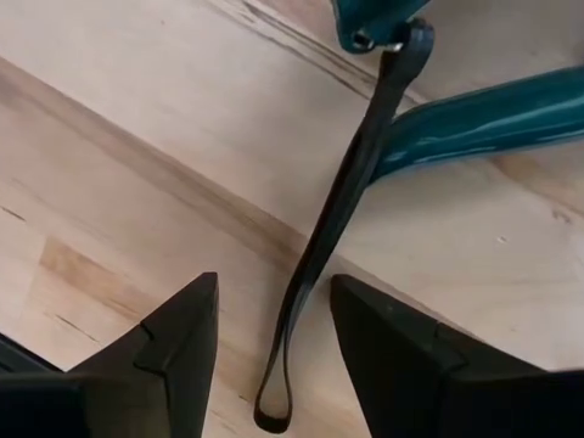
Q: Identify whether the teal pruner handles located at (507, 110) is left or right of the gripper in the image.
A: Looks like right.
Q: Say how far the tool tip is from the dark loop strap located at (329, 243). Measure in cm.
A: It measures 2.3 cm.
